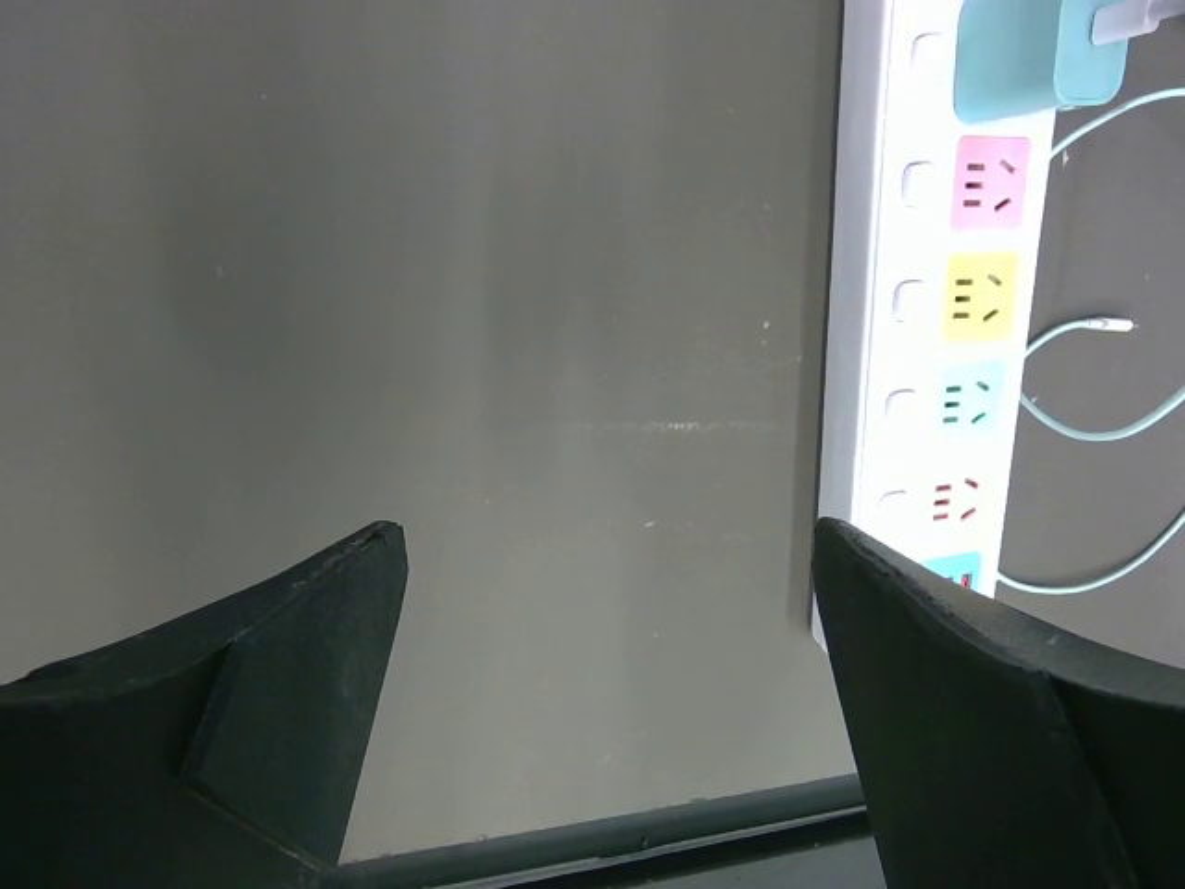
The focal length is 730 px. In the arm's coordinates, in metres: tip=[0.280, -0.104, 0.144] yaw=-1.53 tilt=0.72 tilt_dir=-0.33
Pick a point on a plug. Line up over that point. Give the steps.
Plug: at (1028, 45)
Going straight down, the gripper lands at: (506, 428)
Gap right in the picture ≈ 0.157 m
Gap up in the picture ≈ 0.125 m
Picture right, in the arm's axes = (cos(yaw), sin(yaw)) = (cos(-1.53), sin(-1.53)) = (0.041, -0.999)
Picture up, in the arm's axes = (-sin(yaw), cos(yaw)) = (0.999, 0.041)
Move = gap right · picture right + gap up · picture up = 0.157 · (0.041, -0.999) + 0.125 · (0.999, 0.041) = (0.131, -0.152) m
Target = tip + move = (0.280, -0.104) + (0.131, -0.152) = (0.411, -0.256) m
Length of the move = √(0.131² + (-0.152)²) = 0.201 m
Lined up to begin with (within 0.02 m)? 0.201 ≥ 0.02, so no
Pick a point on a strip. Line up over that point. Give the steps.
Strip: at (852, 371)
Going straight down, the gripper lands at: (506, 428)
Gap right in the picture ≈ 0.131 m
Gap up in the picture ≈ 0.019 m
Picture right, in the arm's axes = (cos(yaw), sin(yaw)) = (cos(-1.53), sin(-1.53)) = (0.041, -0.999)
Picture up, in the arm's axes = (-sin(yaw), cos(yaw)) = (0.999, 0.041)
Move = gap right · picture right + gap up · picture up = 0.131 · (0.041, -0.999) + 0.019 · (0.999, 0.041) = (0.024, -0.130) m
Target = tip + move = (0.280, -0.104) + (0.024, -0.130) = (0.304, -0.234) m
Length of the move = √(0.024² + (-0.130)²) = 0.132 m
Lined up to begin with (within 0.02 m)? 0.132 ≥ 0.02, so no
